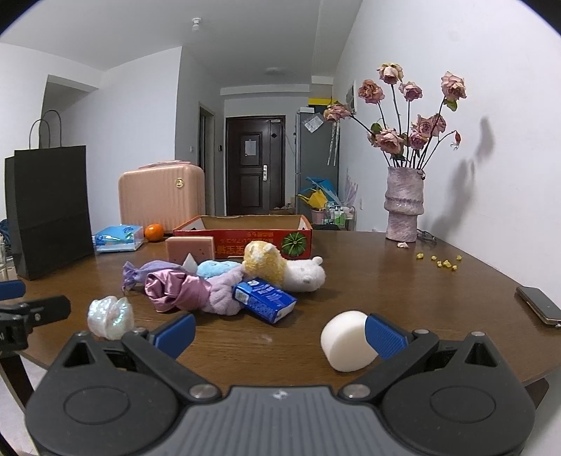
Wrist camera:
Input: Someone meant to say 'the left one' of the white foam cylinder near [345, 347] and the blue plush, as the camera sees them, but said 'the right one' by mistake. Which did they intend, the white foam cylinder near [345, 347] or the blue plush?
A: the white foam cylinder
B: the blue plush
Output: B
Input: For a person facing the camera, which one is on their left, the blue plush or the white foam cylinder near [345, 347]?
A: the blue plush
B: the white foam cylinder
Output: B
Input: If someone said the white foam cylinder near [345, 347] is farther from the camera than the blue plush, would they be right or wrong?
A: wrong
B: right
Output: A
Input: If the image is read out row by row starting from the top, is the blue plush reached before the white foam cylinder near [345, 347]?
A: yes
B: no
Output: A
